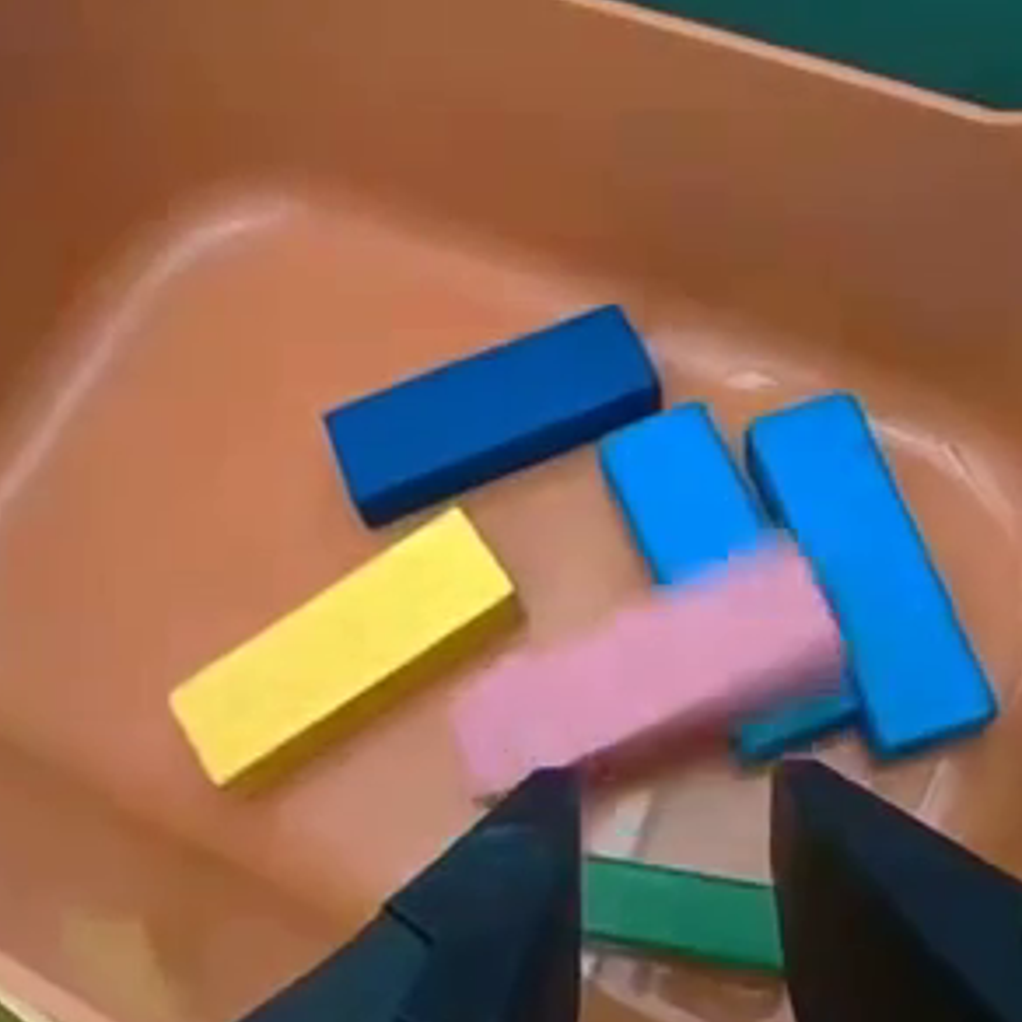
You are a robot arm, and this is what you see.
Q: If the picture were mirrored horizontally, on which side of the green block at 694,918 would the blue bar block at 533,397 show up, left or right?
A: Right
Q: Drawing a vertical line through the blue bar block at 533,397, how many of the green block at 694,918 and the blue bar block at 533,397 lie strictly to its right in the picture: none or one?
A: One
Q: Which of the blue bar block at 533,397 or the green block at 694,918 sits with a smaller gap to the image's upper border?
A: The blue bar block
